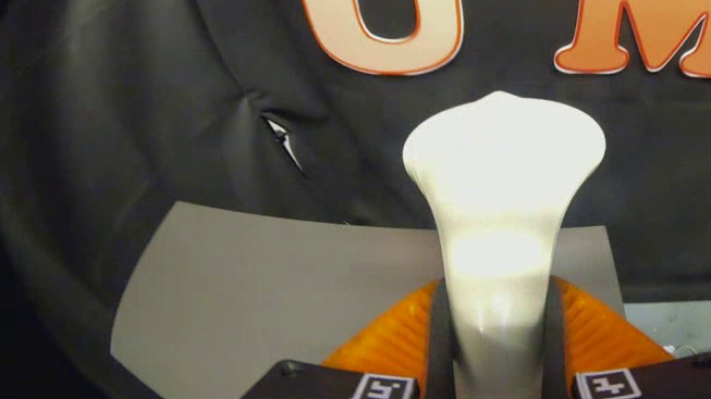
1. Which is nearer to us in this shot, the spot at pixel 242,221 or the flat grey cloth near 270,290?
The flat grey cloth near 270,290.
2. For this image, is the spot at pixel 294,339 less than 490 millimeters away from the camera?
Yes.
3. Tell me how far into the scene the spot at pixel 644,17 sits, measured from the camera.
33.8 centimeters.
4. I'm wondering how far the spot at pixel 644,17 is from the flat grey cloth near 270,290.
67.8 centimeters.
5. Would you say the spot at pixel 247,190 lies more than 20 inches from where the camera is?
Yes.
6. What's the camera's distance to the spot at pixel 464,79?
60.8 centimeters.
